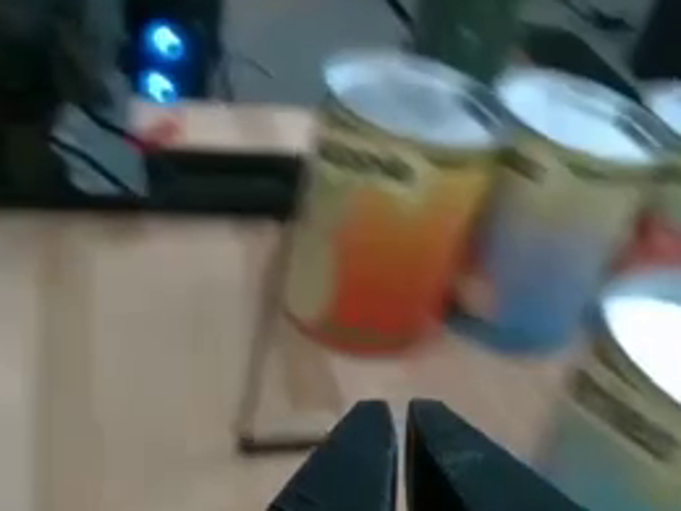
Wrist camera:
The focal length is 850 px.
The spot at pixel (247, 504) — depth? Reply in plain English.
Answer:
The distance between the lens and the spot at pixel (247, 504) is 17.6 inches.
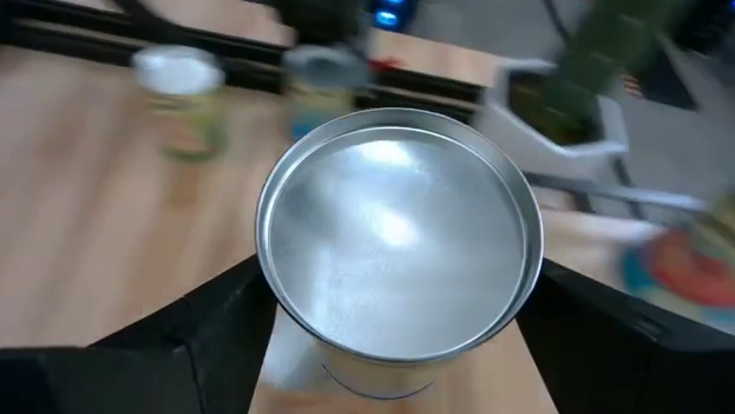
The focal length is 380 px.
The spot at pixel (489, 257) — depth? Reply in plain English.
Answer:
The distance between the lens and the spot at pixel (489, 257) is 3.7 inches.
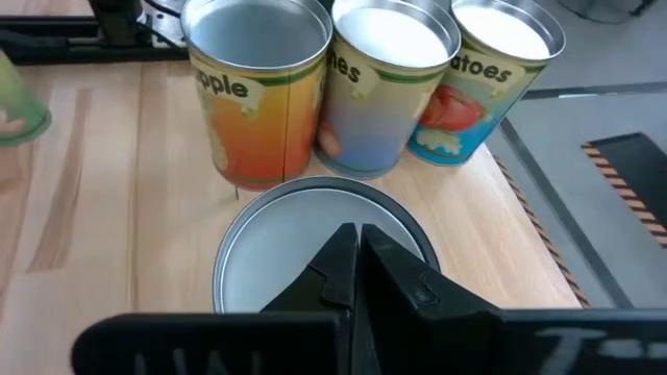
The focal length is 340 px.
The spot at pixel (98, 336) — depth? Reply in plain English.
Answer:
The distance between the lens and the spot at pixel (98, 336) is 1.4 inches.
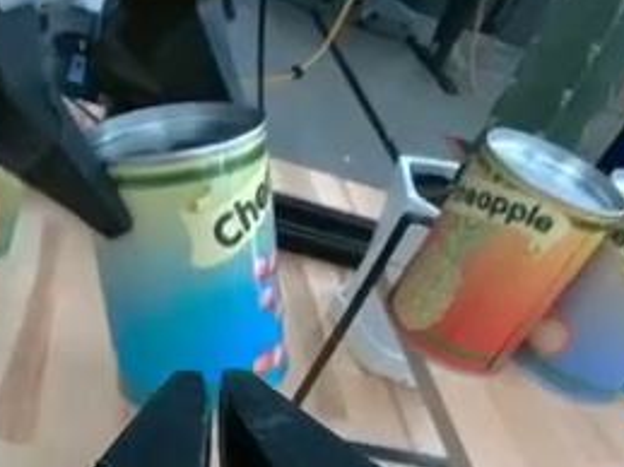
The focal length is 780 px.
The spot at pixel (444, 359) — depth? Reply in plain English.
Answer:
The distance between the lens and the spot at pixel (444, 359) is 15.5 inches.
